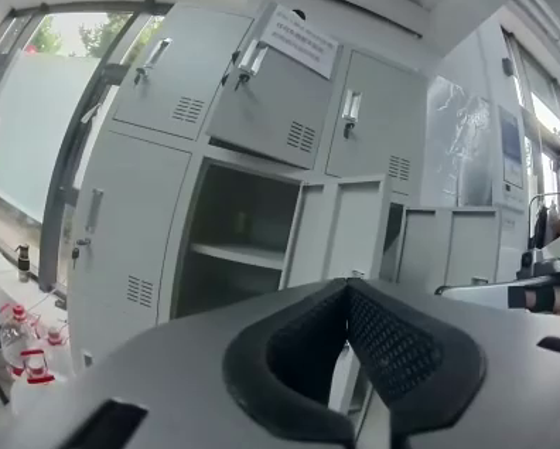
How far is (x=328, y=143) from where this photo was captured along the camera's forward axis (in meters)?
0.511

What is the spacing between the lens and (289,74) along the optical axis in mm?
456

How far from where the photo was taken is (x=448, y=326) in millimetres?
57

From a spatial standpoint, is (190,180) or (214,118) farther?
(190,180)

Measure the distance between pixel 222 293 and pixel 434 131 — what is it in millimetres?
1028

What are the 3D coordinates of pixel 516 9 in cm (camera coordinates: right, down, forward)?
(352.1, -323.4, 83.7)

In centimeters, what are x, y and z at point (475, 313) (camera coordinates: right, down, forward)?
(6.9, 3.9, 5.9)

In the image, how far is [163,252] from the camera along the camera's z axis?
51.5cm

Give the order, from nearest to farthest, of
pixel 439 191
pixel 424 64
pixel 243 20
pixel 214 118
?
pixel 214 118 < pixel 243 20 < pixel 439 191 < pixel 424 64

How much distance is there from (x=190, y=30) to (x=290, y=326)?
77.3 cm

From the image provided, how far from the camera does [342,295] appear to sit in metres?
0.108

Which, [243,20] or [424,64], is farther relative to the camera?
[424,64]

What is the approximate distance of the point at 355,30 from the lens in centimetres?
92.9

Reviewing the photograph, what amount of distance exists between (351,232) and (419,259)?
0.280m

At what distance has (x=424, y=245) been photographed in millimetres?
464

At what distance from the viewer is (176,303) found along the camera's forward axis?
54.2 cm

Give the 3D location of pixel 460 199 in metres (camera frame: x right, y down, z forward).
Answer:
(0.653, -0.062, 0.605)

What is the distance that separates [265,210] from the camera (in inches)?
34.57

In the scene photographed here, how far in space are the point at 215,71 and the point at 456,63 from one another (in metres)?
1.774

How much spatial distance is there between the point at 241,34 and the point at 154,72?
0.270 meters

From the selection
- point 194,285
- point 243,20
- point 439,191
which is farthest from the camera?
point 194,285

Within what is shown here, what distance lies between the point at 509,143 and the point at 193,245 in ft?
7.094
